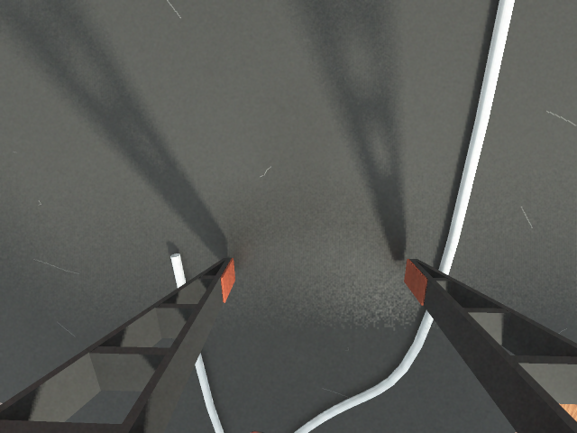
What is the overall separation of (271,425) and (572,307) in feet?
0.642

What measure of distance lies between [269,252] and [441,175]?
0.302 feet

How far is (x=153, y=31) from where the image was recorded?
10.3 cm

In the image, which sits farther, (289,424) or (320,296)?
(289,424)

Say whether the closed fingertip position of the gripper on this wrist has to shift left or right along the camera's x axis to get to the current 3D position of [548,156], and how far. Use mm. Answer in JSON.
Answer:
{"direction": "right", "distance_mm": 102}

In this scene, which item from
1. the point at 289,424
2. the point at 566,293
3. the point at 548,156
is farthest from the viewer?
the point at 289,424

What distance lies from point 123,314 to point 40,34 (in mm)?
142

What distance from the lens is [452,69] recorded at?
103 millimetres

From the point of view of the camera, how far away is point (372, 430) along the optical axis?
17.0 centimetres

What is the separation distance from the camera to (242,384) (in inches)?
6.35

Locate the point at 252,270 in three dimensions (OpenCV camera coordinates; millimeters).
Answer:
(-19, 29, 135)

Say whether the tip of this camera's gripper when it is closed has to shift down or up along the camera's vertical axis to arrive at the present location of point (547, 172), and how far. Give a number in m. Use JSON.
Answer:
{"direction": "up", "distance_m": 0.048}

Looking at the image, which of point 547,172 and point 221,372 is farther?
point 221,372

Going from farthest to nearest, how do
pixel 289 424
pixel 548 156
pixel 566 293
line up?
pixel 289 424 > pixel 566 293 > pixel 548 156

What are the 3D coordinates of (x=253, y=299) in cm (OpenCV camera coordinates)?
(-2.0, 4.8, 14.1)

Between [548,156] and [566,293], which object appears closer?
[548,156]

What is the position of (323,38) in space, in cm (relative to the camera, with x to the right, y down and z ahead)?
(1.4, -7.3, 10.2)

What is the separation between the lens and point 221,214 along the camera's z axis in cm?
12.6

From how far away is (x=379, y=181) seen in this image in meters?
0.118

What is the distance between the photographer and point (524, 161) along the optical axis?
0.371 ft

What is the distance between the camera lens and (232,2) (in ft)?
0.325

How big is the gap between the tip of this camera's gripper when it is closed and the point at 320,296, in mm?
21

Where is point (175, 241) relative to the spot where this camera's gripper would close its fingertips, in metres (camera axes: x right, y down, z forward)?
(-0.076, -0.014, 0.004)

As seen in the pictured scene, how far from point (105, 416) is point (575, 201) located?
0.310 m

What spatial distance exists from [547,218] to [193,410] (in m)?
0.239

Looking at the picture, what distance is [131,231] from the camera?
131mm

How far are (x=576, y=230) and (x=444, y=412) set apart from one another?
0.439ft
